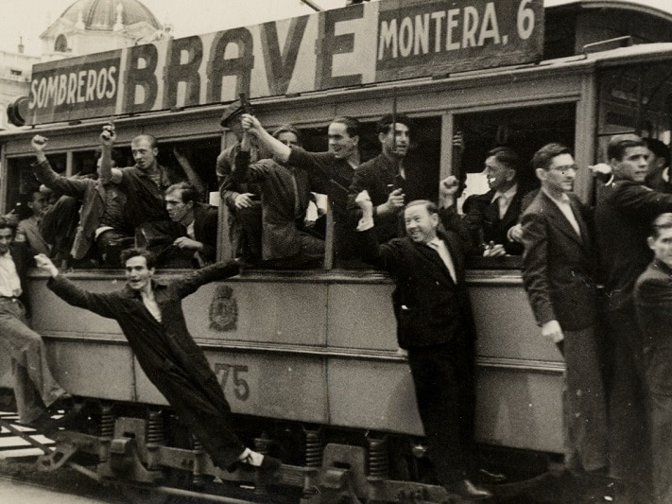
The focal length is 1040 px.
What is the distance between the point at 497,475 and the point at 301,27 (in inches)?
133

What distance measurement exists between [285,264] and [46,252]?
115 inches

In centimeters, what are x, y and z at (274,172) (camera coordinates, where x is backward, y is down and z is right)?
(-721, -55, -42)

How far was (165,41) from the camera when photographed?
27.3 ft

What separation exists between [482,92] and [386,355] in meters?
1.78

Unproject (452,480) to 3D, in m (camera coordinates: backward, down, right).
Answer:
(-6.29, 1.38, 0.70)

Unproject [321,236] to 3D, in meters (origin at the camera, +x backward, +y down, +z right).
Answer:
(-7.41, -0.11, -0.10)

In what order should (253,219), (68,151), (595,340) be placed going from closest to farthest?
(595,340)
(253,219)
(68,151)

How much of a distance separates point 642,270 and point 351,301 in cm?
203

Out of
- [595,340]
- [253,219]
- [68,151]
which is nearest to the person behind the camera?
[595,340]

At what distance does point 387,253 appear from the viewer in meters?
6.46

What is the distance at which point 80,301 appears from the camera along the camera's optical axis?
24.8 feet

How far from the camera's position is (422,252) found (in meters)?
6.39

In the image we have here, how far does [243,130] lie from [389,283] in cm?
142

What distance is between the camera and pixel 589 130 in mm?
5937

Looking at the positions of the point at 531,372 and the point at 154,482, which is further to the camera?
the point at 154,482

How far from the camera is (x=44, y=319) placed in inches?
360

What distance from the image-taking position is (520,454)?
652 centimetres

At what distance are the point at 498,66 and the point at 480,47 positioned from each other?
19 centimetres

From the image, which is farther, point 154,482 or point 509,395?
point 154,482

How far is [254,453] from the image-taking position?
7.26m

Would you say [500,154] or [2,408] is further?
[2,408]

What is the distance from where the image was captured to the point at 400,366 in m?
6.69
